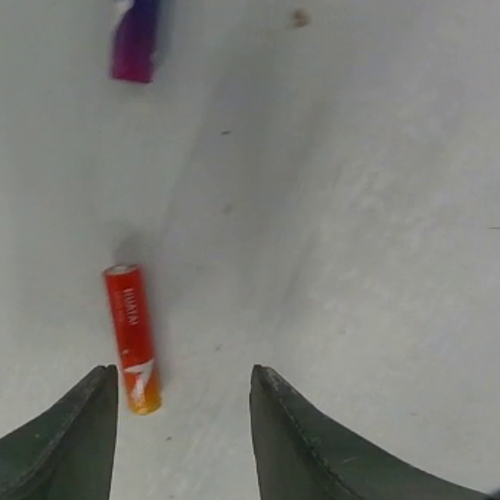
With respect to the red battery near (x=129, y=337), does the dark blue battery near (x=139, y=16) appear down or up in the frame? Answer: up
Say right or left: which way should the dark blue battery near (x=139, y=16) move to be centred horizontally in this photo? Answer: right
